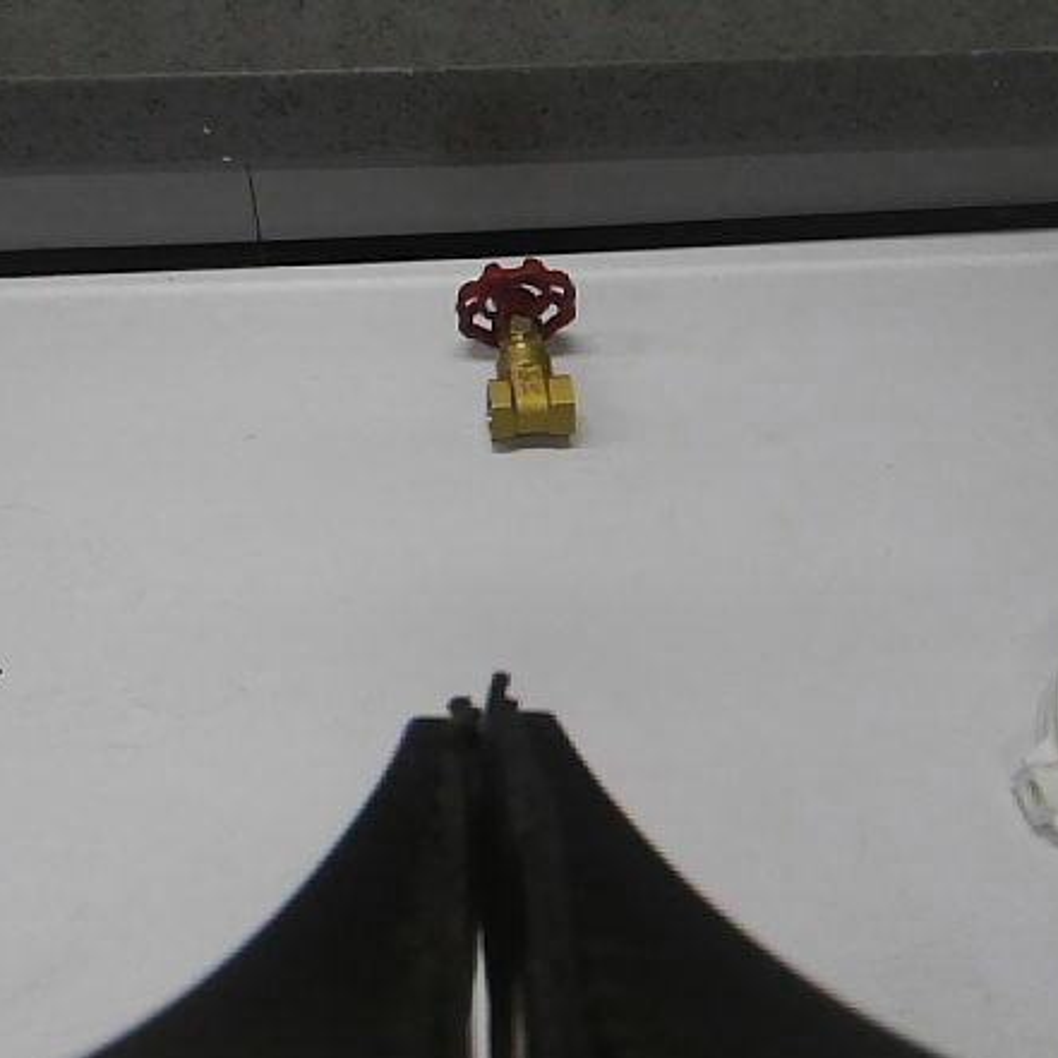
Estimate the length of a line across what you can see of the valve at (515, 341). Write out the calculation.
True size ≈ 7.2 cm
Edges: (515, 267), (515, 440)
Size in the image = 440 − 267 = 173 px
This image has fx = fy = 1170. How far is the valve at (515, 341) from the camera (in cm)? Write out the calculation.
Depth = focal length × true size ÷ size in the image = 1170 × 7.2 ÷ 173 = 48.7 cm
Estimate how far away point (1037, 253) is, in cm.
56.4
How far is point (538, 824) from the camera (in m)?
0.096
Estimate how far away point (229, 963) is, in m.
0.074
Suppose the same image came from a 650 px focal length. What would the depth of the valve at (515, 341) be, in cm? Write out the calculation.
Depth = focal length × true size ÷ size in the image = 650 × 7.2 ÷ 173 = 27.1 cm
